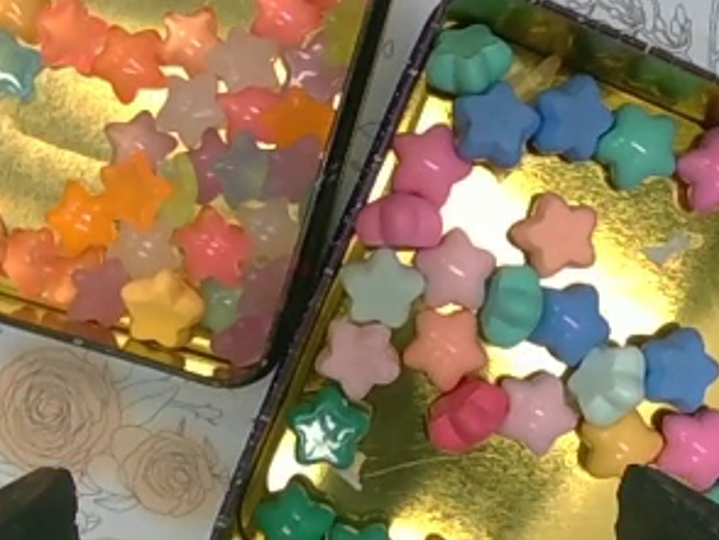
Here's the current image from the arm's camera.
Operator: What is the distance between the surface at 712,167 and the surface at 138,32, measured point to point?
(a) 17 centimetres
(b) 34 centimetres
(c) 8 centimetres
(d) 4 centimetres
Robot: a
Operator: For this image, is the surface at 138,32 less than 62 centimetres away from the camera?
(a) No
(b) Yes
Robot: b
Operator: The surface at 712,167: more than 60 centimetres from the lens or not?
(a) Yes
(b) No
Robot: b
Operator: depth from camera for the surface at 145,125
(a) 28 centimetres
(b) 40 centimetres
Robot: a
Operator: how about the surface at 505,140, is it farther than 10 centimetres from the camera
(a) No
(b) Yes
Robot: b
